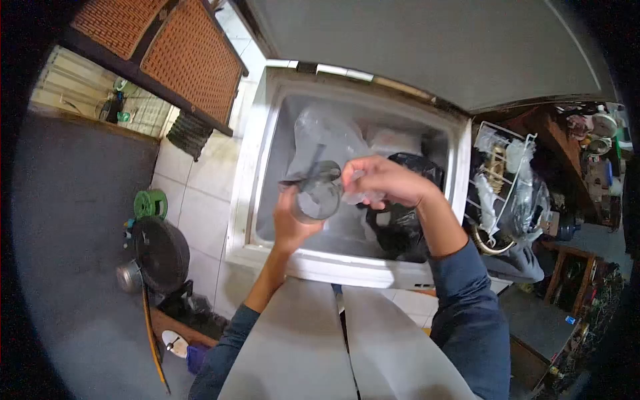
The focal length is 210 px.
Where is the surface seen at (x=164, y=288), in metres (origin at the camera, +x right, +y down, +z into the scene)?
(-1.162, 0.592, 1.047)

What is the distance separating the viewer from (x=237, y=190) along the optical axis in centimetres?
40.6

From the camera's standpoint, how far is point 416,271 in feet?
1.46

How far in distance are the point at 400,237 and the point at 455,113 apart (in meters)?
0.36

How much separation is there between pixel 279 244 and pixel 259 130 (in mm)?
244

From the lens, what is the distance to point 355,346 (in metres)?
0.19

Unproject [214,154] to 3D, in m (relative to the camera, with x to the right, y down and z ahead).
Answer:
(-0.740, -0.346, 1.188)

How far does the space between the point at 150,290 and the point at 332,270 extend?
149.8cm

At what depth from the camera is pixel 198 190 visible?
1.22 m

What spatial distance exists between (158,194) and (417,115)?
164.5 cm

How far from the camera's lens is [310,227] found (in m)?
0.38

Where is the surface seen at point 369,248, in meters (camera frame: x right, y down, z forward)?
(0.129, 0.124, 0.582)

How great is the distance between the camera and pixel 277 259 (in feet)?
1.20

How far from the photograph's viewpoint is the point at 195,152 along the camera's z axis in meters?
1.19

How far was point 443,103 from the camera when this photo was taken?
40.6 centimetres

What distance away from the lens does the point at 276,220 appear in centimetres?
37.4
